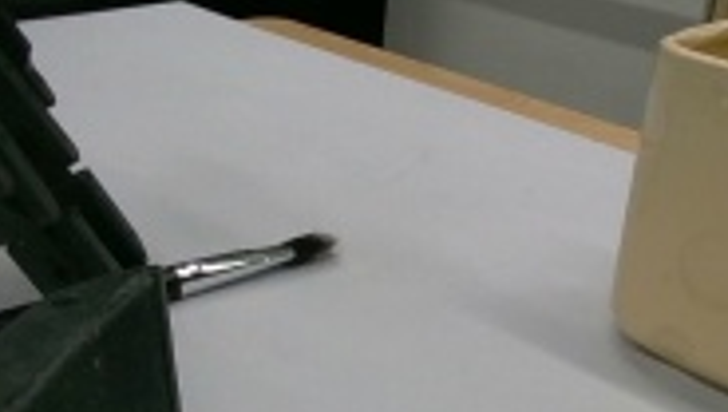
Input: How much more distant than the spot at pixel (243, 275) is the spot at pixel (631, 29)?
Output: Looks like 121.6 centimetres.
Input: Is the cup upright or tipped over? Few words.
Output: Standing upright
Input: Which is nearer to us in this shot, the spot at pixel (631, 57) or the brush at pixel (231, 263)?
Output: The closer one is the brush at pixel (231, 263).
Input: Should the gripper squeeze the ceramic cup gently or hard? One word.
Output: Gently
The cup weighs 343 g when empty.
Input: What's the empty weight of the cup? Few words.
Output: 343 g
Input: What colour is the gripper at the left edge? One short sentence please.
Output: The gripper is black.
